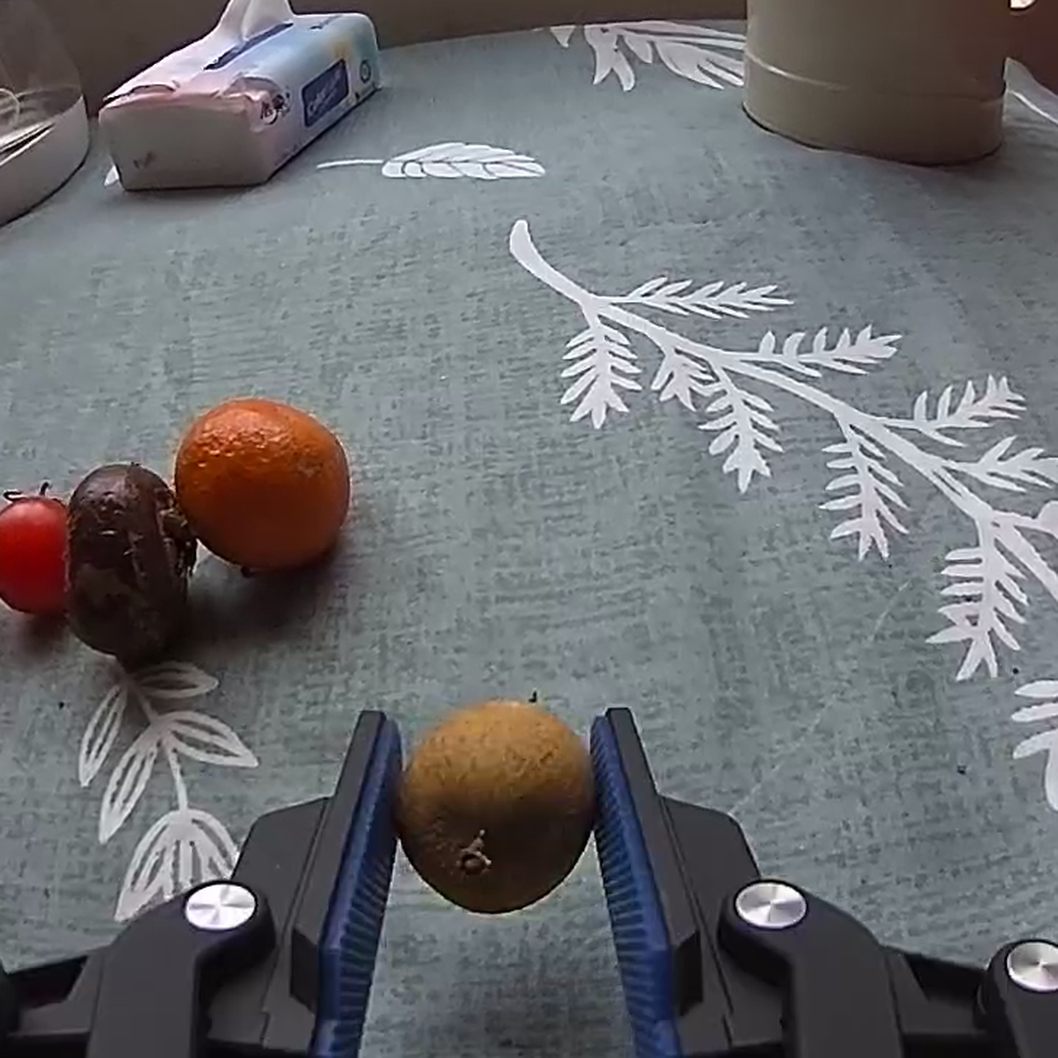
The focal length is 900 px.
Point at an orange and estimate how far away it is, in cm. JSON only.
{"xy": [256, 471], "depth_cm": 18.2}
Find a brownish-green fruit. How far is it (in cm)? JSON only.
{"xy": [499, 785], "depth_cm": 10.6}
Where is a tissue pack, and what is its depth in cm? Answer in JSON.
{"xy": [231, 103], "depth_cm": 35.2}
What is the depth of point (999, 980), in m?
0.061
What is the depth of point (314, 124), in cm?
40.0
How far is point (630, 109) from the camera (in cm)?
38.3
